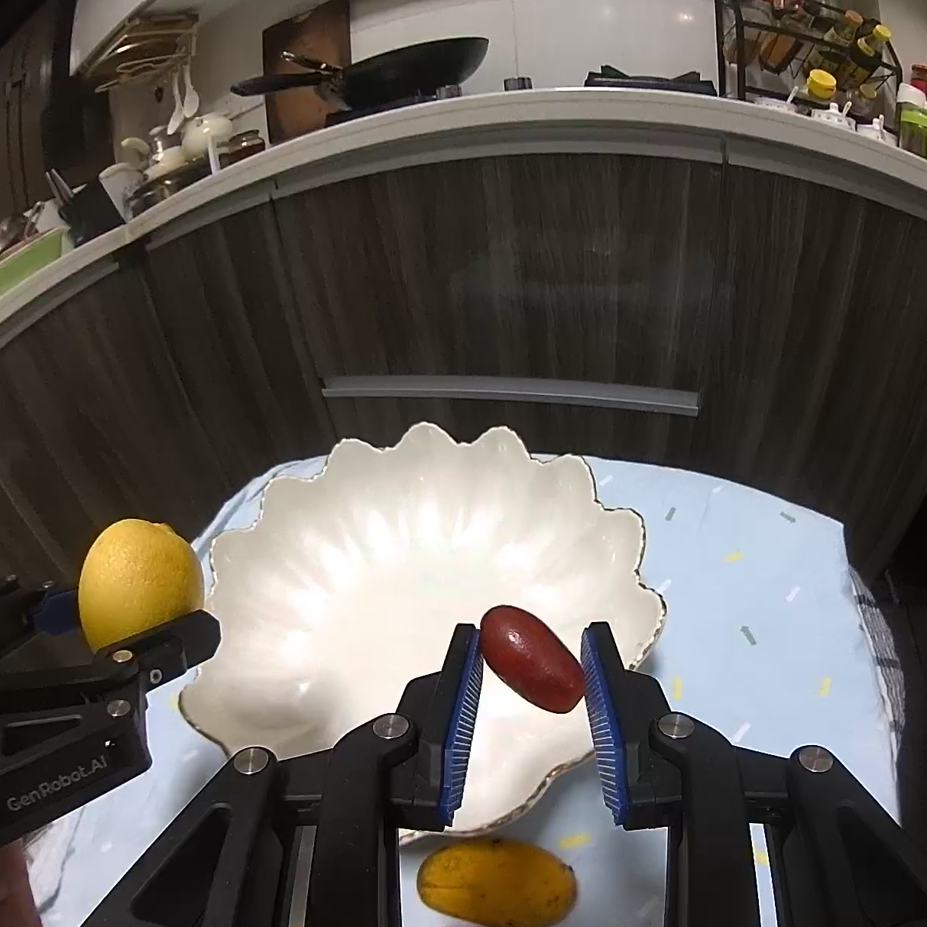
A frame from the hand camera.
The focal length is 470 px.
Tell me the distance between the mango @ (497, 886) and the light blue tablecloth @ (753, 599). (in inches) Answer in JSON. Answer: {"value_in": 9.5}
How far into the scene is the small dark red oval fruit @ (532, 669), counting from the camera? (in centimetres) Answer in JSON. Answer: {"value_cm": 10.8}
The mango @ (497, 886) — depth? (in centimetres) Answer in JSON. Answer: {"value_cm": 16.0}
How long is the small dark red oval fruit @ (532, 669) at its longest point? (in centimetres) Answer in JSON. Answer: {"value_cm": 3.3}
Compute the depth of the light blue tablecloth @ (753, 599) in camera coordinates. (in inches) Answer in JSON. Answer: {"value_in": 11.7}
